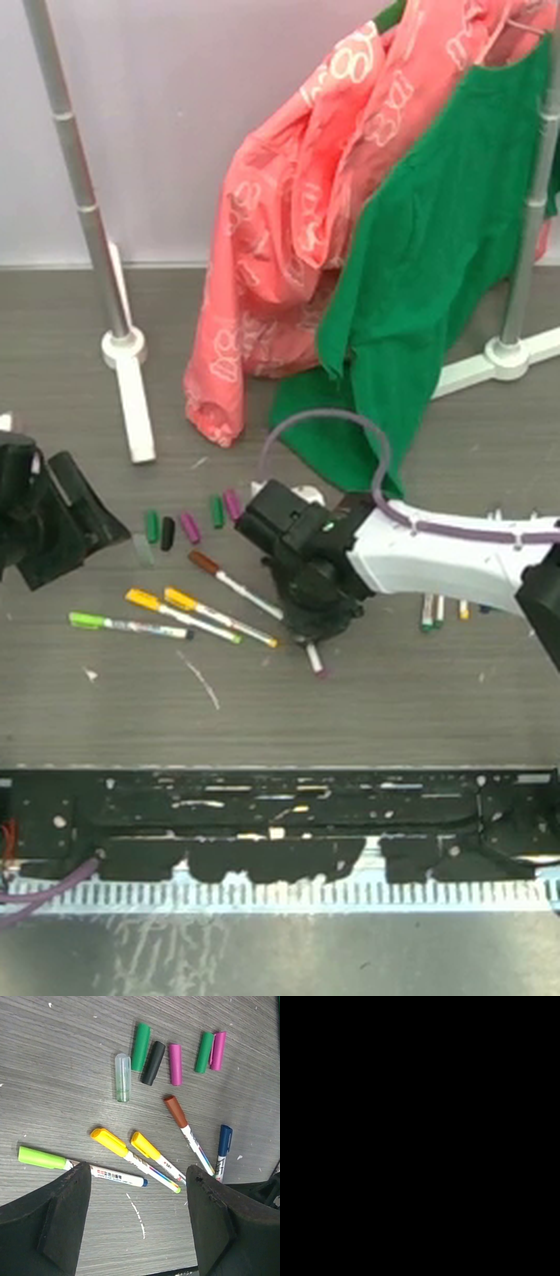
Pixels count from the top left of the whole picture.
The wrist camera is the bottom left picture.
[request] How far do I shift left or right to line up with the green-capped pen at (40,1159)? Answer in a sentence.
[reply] Taken left-right from the claw, the green-capped pen at (40,1159) is located 85 millimetres left.
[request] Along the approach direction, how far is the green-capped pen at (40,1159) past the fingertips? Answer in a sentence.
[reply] Ignoring sideways offset, the green-capped pen at (40,1159) is ahead of the fingertips along the approach axis by 44 millimetres.
